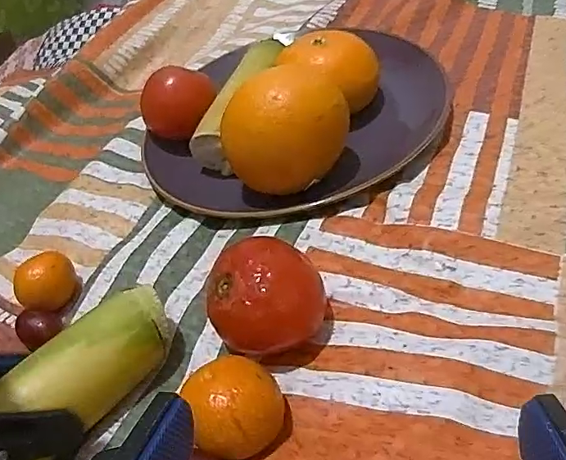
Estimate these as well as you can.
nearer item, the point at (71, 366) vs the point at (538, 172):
The point at (71, 366).
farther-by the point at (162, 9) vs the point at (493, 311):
27 centimetres.
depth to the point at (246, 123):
24 centimetres.
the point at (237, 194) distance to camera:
28 centimetres.
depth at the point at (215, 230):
26 centimetres.
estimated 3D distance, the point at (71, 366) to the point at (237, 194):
14 centimetres.
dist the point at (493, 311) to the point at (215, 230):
14 centimetres.
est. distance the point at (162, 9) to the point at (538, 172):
39 centimetres.
